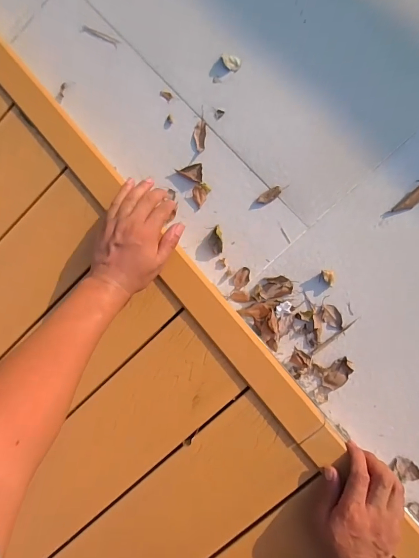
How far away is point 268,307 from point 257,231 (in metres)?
0.12

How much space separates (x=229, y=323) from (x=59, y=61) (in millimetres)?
528

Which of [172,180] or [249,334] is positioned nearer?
[249,334]

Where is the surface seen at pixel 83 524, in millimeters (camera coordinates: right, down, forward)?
(-193, 375, 525)

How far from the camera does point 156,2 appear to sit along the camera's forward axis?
1.798 ft

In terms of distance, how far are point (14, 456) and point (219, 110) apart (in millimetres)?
511

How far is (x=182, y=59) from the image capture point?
546 millimetres

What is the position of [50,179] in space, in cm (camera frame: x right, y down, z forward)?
(-25.2, -15.7, 54.4)

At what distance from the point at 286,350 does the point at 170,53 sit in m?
0.50

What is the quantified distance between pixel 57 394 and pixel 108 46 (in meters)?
0.56

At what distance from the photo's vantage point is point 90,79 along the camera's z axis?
0.58 m

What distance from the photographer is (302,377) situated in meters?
0.51

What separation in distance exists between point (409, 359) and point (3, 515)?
492 millimetres

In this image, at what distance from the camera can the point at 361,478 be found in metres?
0.42

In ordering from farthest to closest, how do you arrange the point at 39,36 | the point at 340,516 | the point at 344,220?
the point at 39,36 > the point at 344,220 > the point at 340,516

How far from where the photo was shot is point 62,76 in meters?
0.58

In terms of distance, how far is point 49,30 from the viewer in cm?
58.7

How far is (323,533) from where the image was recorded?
16.86 inches

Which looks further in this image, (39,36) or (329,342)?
(39,36)

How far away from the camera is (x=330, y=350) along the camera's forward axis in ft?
1.65

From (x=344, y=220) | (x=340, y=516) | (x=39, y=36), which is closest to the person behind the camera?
(x=340, y=516)

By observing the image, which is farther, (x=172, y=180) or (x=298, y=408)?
(x=172, y=180)

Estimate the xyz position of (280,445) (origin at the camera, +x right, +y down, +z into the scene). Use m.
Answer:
(0.097, 0.228, 0.471)
